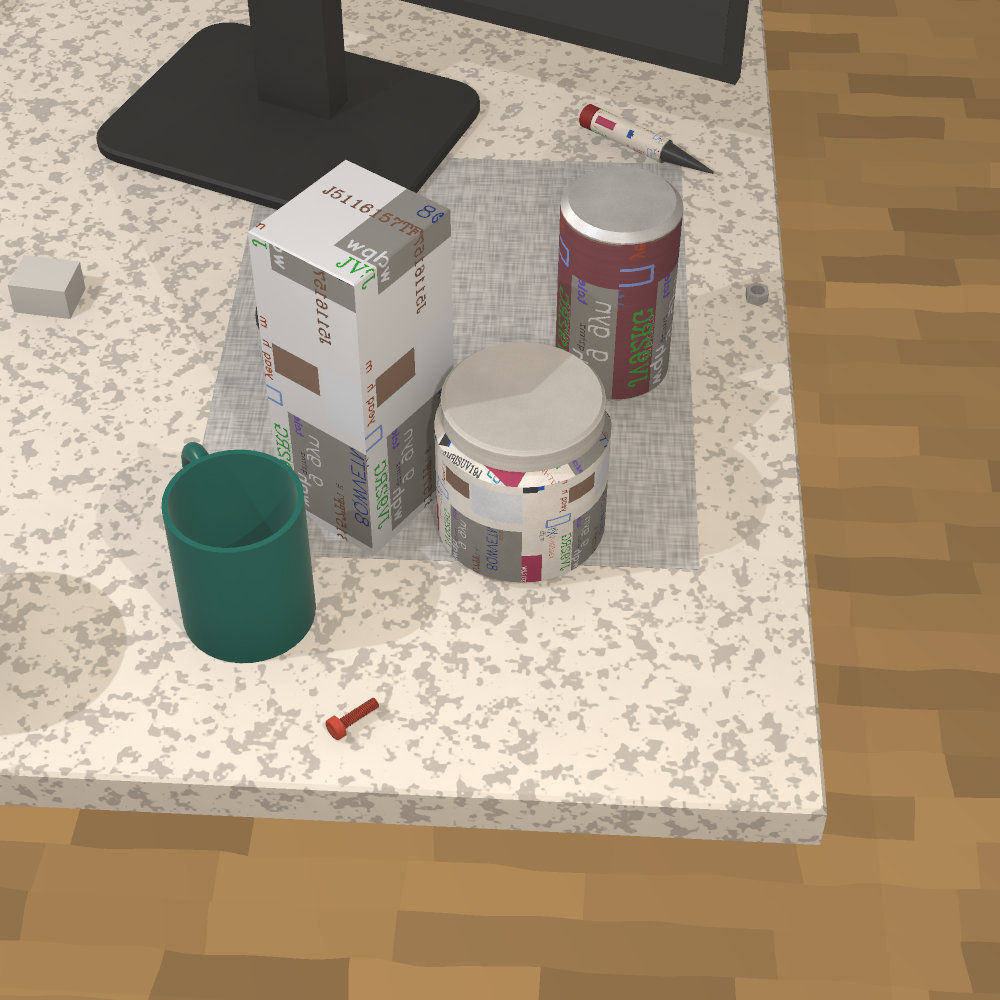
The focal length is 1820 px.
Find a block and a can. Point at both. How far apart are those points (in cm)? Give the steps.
Block: pixel (46, 287), depth: about 108.1 cm
Can: pixel (619, 276), depth: about 97.4 cm
Offset across the image: about 33.3 cm
Depth offset = 108.1 - 97.4 = 10.7 cm
Distance = sqrt(offset across the image^2 + depth offset^2) = sqrt(33.3^2 + 10.7^2) = 35.0 cm
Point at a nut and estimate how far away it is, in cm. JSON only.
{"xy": [757, 290], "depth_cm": 111.0}
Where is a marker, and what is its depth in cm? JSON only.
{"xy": [637, 138], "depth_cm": 119.8}
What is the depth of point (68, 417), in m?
1.04
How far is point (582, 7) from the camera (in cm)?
106.0
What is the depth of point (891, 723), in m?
1.72
